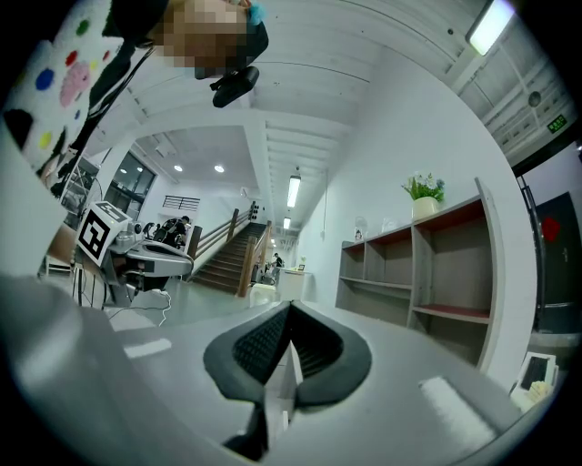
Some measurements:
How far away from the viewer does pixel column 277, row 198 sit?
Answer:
360.7 cm
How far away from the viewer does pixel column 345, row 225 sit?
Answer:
129.0 cm
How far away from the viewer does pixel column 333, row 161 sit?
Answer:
200.2 cm
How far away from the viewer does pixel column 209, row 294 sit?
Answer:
221.5 cm
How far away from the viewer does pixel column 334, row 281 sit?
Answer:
129.6 cm
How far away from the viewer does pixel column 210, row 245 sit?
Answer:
345.6 cm
